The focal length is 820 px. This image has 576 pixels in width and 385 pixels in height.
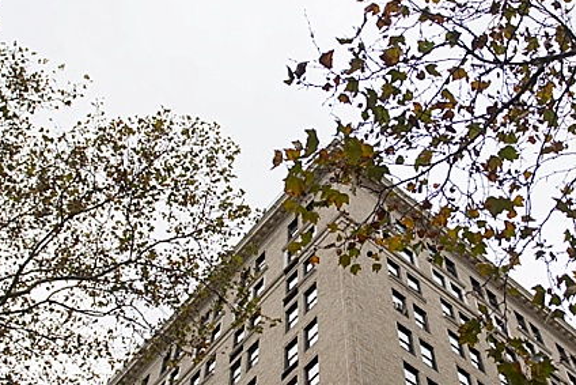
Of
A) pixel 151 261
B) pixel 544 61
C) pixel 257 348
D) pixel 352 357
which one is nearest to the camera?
pixel 544 61

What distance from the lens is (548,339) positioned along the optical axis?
51634mm

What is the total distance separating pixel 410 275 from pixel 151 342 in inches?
978

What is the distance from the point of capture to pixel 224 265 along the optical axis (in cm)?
2078

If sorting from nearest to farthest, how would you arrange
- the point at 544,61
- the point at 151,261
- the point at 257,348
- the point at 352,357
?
the point at 544,61 → the point at 151,261 → the point at 352,357 → the point at 257,348

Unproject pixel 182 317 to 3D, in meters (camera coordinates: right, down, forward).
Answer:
(-2.49, 2.99, 19.86)

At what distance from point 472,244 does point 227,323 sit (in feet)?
119

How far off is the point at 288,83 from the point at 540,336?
4472cm

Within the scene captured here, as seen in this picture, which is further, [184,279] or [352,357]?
[352,357]

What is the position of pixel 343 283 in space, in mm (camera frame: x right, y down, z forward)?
(2478, 4070, 36644)

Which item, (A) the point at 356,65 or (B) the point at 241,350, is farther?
(B) the point at 241,350

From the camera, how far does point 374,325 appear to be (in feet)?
114

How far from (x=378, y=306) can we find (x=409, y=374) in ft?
11.9

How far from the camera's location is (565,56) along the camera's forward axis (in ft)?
29.8

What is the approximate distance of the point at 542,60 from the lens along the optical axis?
9350mm

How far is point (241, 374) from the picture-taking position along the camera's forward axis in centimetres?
3993

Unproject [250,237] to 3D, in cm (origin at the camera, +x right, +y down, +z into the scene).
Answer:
(-217, 265, 4892)

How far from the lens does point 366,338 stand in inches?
1312

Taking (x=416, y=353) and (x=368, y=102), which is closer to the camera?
(x=368, y=102)

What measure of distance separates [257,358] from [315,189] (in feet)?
103

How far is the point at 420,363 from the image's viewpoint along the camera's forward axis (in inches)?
1376

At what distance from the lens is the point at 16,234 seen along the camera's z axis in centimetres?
1961

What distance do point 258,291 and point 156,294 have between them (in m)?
24.7
